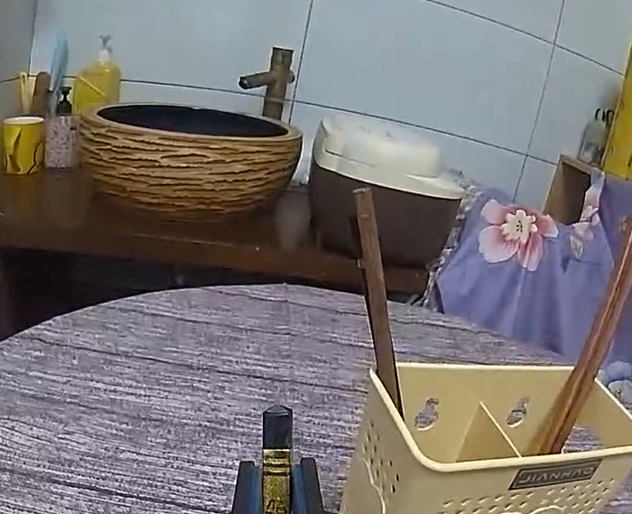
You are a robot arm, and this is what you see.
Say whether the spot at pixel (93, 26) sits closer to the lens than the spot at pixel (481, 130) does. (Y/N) Y
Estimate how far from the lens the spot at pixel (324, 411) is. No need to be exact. 46cm
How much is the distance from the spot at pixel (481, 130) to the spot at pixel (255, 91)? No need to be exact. 54cm
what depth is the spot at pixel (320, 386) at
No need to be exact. 50cm
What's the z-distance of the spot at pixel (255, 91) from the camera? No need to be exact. 117cm
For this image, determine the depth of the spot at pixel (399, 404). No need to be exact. 24cm
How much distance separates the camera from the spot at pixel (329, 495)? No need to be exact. 37cm
